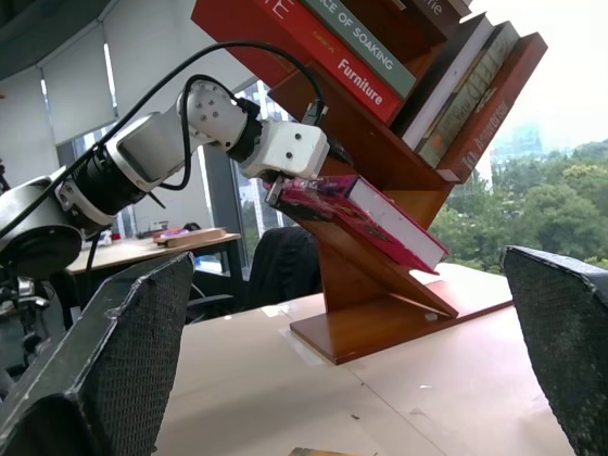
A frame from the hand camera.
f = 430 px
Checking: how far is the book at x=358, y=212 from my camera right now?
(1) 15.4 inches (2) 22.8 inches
1

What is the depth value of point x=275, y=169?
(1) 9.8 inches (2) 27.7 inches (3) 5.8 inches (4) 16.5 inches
4

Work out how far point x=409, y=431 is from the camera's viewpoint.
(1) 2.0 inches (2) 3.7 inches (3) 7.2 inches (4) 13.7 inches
4

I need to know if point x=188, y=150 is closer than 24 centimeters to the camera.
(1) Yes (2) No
2

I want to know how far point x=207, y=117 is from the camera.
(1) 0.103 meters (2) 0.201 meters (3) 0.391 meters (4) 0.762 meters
3

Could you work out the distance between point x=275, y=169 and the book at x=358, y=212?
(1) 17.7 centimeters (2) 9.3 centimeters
2

